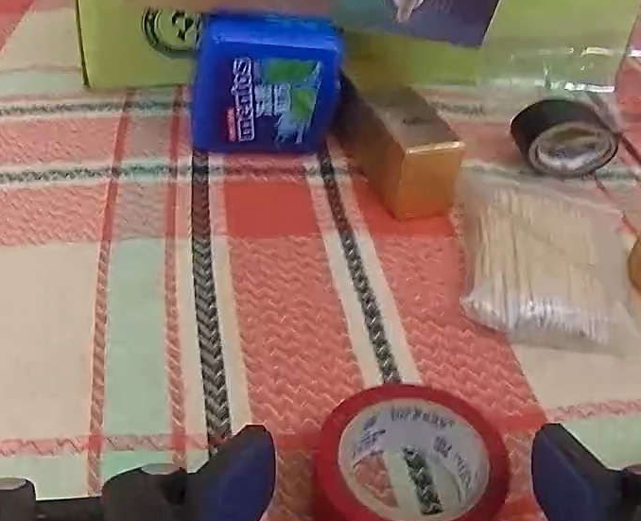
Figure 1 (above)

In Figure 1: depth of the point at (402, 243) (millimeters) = 242
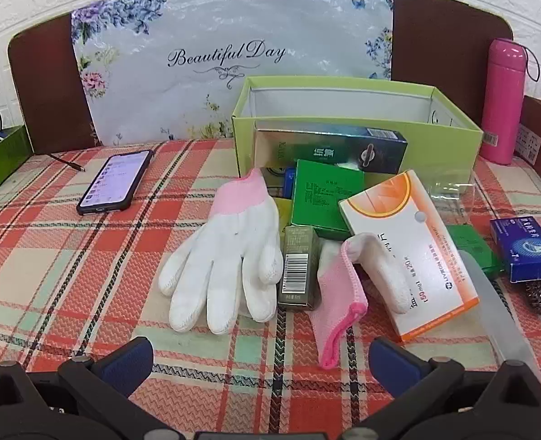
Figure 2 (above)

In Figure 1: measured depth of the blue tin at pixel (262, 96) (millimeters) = 258
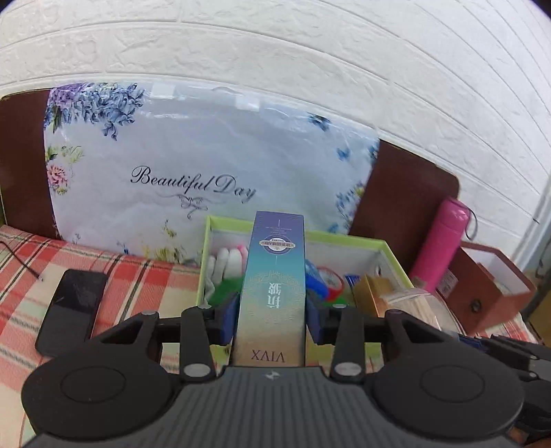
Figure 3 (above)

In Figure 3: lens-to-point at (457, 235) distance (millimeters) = 348
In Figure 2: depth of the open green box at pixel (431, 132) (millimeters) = 316
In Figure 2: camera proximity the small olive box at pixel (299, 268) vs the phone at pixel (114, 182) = small olive box
